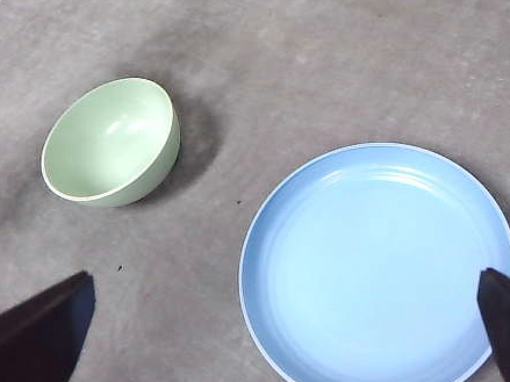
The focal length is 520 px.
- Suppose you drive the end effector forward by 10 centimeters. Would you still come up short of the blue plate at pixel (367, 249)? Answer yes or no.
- yes
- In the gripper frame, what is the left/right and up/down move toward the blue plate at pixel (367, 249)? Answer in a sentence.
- Aligning the claw with the blue plate at pixel (367, 249) in the gripper's frame takes 0.064 meters right and 0.140 meters down.
